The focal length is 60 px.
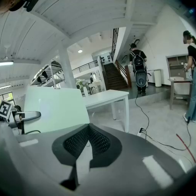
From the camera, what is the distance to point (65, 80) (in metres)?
1.661

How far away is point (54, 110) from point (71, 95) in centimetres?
14.6

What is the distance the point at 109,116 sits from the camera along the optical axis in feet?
5.308

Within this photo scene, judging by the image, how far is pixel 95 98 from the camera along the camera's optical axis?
877mm

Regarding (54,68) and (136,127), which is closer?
(136,127)

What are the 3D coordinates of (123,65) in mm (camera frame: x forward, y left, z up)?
(5203, -2618, 3147)

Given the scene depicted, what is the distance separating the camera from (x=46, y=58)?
153.5cm

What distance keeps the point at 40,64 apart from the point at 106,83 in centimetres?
365.9

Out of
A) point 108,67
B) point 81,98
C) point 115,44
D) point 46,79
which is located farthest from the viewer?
point 108,67

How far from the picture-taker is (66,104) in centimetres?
29.9

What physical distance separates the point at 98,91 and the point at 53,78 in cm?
274.4

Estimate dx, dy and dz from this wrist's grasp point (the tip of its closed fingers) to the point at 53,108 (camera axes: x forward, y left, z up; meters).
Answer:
(0.125, 0.196, -0.005)

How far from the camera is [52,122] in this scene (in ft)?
0.661

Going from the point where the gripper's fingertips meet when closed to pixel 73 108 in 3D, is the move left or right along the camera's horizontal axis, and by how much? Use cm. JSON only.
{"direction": "left", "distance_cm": 12.2}

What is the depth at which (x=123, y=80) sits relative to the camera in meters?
3.820

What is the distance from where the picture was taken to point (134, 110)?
1.560m

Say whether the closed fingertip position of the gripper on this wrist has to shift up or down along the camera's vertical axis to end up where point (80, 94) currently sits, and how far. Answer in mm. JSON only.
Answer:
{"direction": "up", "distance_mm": 79}

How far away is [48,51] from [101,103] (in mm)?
2872

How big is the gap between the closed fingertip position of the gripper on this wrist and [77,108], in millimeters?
260

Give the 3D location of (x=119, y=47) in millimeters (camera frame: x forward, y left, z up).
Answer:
(2589, -1318, 2810)

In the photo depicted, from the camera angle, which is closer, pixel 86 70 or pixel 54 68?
pixel 54 68

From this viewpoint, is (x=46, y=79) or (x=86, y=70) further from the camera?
(x=86, y=70)

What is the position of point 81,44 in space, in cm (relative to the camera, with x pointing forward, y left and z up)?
(509.6, 176.4, 637.5)

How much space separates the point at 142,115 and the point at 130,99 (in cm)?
56.4

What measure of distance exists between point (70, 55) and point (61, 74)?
2995 millimetres

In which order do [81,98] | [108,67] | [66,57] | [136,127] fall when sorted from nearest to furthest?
1. [81,98]
2. [136,127]
3. [66,57]
4. [108,67]

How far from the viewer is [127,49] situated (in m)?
3.207
